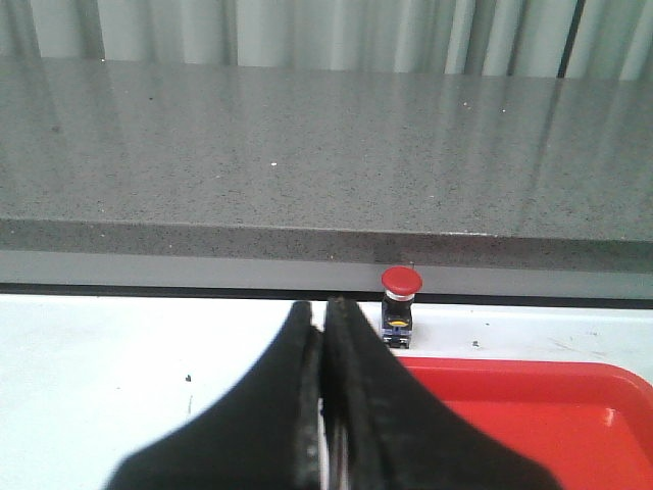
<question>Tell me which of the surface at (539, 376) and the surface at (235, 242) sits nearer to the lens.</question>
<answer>the surface at (539, 376)</answer>
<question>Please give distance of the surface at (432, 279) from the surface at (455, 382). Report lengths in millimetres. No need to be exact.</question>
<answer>131 mm</answer>
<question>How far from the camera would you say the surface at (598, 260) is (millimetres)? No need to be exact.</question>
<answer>528 mm</answer>
